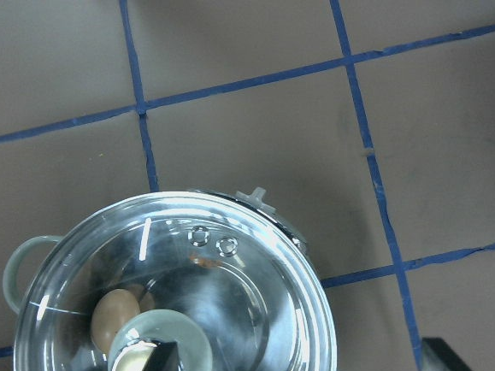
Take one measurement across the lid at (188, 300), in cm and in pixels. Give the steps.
Physical span ≈ 22.9 cm
Edge pixels: (24, 300), (326, 300)
Span in the image = 326 - 24 = 302 px
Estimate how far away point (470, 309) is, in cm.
41.6
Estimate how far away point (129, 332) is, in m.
0.258
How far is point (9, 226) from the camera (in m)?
0.448
